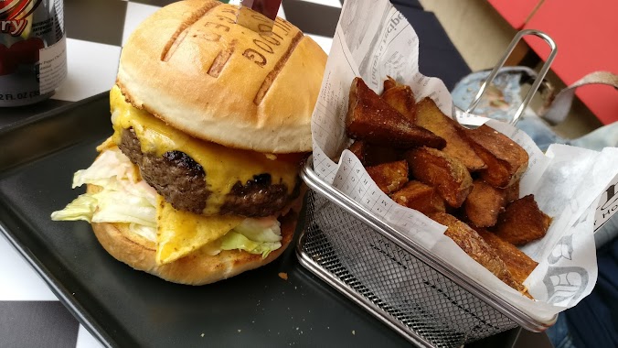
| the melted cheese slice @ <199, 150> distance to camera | 36.2 cm |
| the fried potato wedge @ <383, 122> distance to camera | 36.8 cm |
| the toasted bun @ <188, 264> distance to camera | 37.2 cm |
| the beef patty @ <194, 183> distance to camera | 36.1 cm |
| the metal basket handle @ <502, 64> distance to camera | 46.7 cm |
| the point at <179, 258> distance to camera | 36.8 cm |
